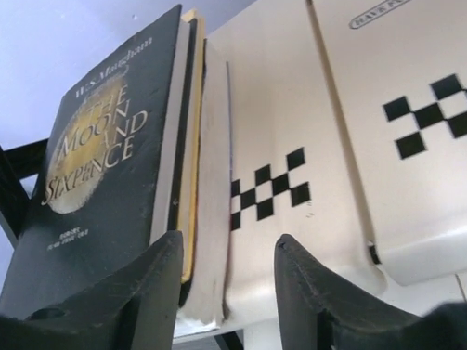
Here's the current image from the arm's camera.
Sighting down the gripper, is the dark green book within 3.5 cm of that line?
no
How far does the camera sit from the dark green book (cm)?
Roughly 23.0 cm from the viewpoint.
